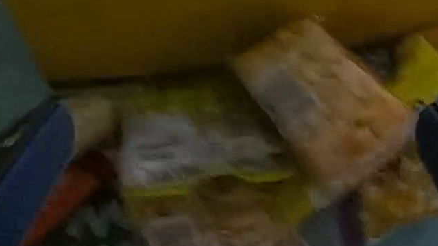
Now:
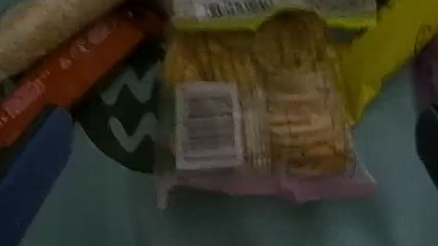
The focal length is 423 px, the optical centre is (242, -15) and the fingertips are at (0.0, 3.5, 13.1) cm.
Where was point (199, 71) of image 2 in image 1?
[157, 209]
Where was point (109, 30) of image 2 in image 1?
[71, 177]
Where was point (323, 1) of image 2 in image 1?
[246, 160]
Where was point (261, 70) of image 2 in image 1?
[208, 200]
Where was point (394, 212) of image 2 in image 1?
out of view
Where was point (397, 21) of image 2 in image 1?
[315, 174]
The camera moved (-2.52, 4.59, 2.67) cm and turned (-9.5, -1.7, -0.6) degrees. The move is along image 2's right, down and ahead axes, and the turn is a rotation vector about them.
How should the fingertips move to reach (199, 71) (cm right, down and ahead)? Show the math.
Match in image 1: (157, 209)
Lens distortion: too large to triangulate
Depth ~ 15.1 cm
Right of the camera = (x - centre x) * depth / focal length = (199 - 242) * 15.1 / 423 = -1.5 cm
Down from the camera = (y - centre y) * depth / focal length = (71 - (-15)) * 15.1 / 423 = 3.1 cm
From the fingertips = (right, down, depth) - fingertips = (-1.5, 3.1, 15.1) - (0.0, 3.5, 13.1) = (-1.5, -0.4, 2.0) cm
Between the fingers? no
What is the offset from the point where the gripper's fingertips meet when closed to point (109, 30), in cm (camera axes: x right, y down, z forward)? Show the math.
Match in image 1: (71, 177)
Lens distortion: too large to triangulate
Depth ~ 18.2 cm
Right of the camera ~ -6.0 cm
Down from the camera ~ 2.0 cm
From the fingertips = (right, down, depth) - fingertips = (-6.0, 2.0, 18.2) - (0.0, 3.5, 13.1) = (-6.0, -1.5, 5.1) cm
Between the fingers? no
